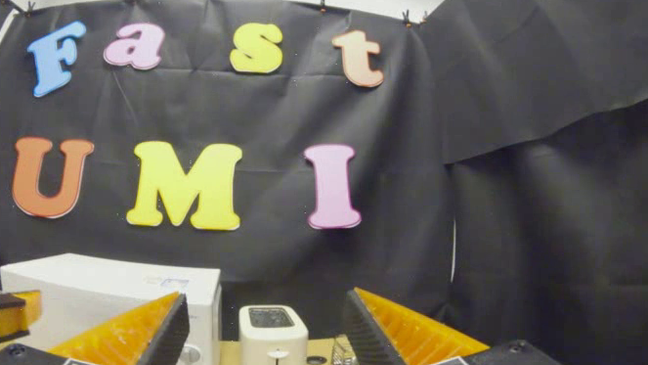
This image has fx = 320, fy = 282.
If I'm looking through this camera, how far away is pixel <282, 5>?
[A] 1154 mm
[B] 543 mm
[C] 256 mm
A
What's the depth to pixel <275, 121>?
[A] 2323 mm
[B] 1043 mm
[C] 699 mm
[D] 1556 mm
B
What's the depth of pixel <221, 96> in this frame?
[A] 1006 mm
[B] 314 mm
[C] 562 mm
A
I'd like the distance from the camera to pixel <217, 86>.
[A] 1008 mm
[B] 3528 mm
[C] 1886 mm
A
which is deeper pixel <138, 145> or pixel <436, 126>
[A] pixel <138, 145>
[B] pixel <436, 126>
B
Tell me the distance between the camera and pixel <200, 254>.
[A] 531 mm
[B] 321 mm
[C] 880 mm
C
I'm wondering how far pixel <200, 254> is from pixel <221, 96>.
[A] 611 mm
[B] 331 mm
A
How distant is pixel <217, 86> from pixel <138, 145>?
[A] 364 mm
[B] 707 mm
A
